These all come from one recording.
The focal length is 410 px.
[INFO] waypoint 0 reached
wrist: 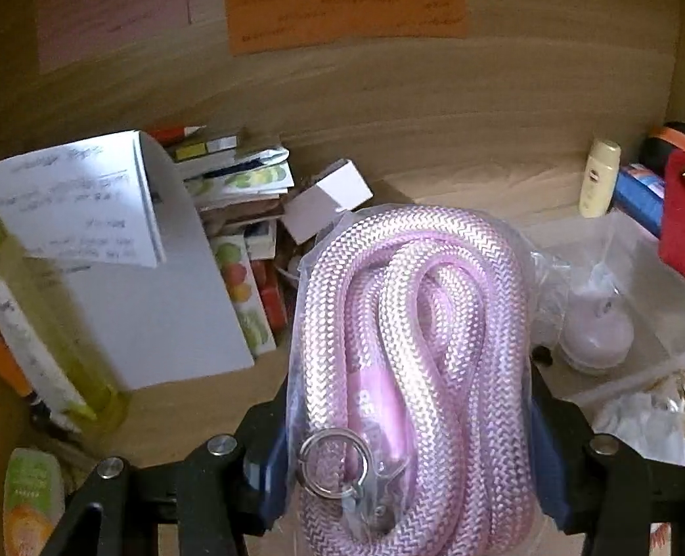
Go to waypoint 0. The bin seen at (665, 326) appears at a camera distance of 244 mm.
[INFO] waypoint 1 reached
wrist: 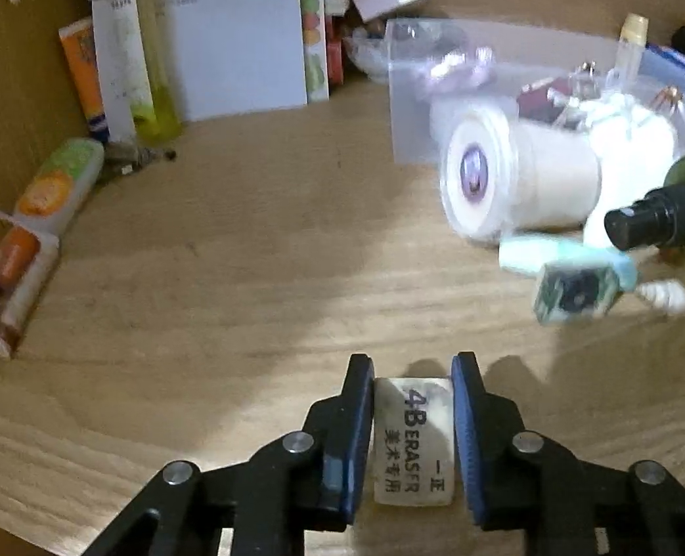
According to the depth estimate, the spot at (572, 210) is 173 mm from the camera.
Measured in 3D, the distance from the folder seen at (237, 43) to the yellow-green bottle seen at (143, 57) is 87 mm.
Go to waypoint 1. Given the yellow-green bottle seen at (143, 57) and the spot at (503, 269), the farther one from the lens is the yellow-green bottle seen at (143, 57).
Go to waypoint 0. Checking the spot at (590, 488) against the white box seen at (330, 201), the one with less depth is the spot at (590, 488).
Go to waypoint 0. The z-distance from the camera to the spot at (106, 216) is 176 mm.
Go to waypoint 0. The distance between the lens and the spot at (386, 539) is 79 mm.
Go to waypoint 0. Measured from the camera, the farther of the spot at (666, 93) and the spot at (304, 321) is the spot at (666, 93).
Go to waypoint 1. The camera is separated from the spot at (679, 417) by 112 mm.
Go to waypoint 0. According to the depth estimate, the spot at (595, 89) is 352 mm from the camera.
